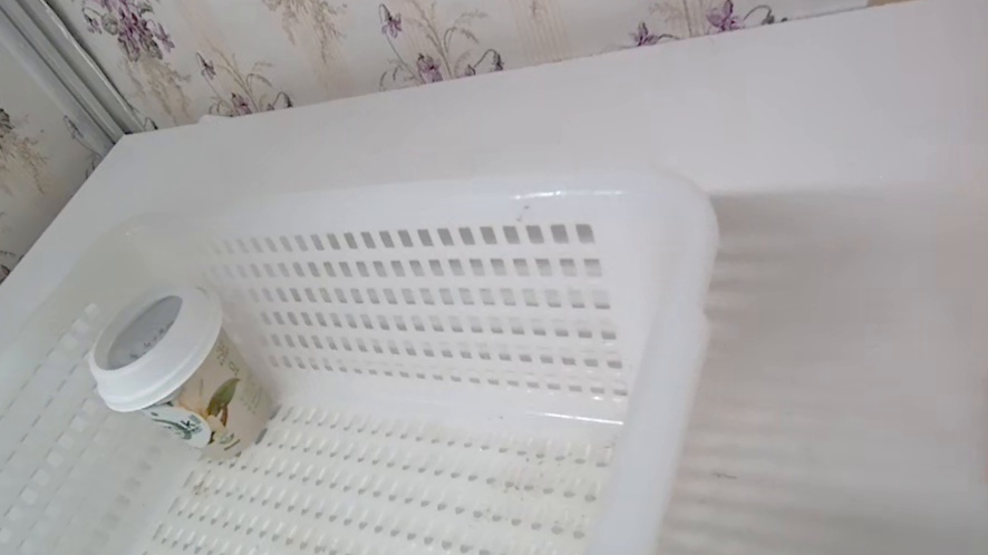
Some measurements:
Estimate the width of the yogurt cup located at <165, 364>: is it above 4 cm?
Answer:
yes
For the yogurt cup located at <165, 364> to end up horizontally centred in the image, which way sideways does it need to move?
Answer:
right
